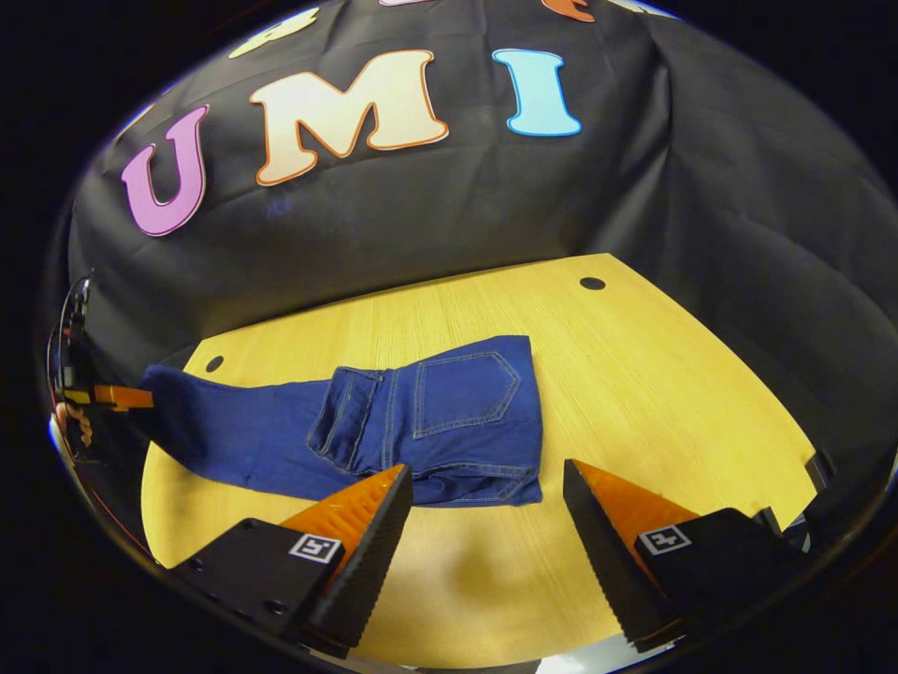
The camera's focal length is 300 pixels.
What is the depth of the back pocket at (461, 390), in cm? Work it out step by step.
Real size ≈ 12.2 cm
Edges: (414, 401), (519, 378)
Apparent size = sqrt((519 - 414)^2 + (401 - 378)^2) = 107 px
Distance = focal length * real size / apparent size = 300 * 12.2 / 107 = 34.2 cm
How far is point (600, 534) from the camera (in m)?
0.083
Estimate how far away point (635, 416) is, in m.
0.338
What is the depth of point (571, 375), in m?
0.407
